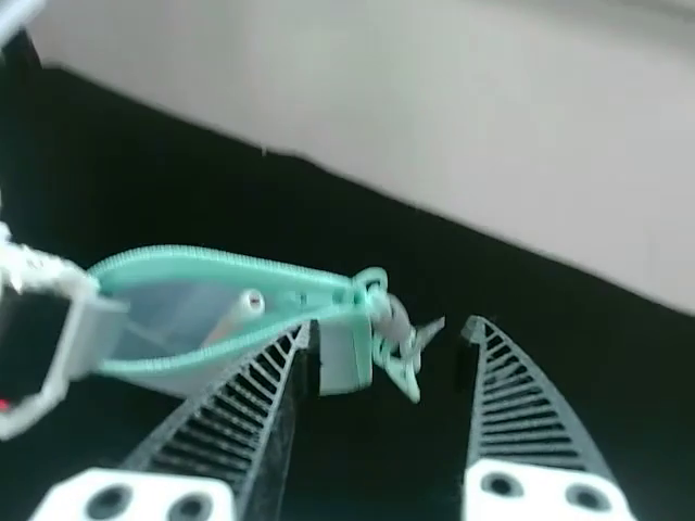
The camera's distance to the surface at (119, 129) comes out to 58.1 centimeters.
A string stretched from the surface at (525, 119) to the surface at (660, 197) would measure 11.5 centimeters.
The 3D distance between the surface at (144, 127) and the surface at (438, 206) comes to 36.1 centimeters.
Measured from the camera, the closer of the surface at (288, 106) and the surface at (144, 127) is the surface at (288, 106).
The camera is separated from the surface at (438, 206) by 50.3 centimeters.
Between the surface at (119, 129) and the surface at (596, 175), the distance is 51.5 centimeters.
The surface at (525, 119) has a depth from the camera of 37.2 centimeters.
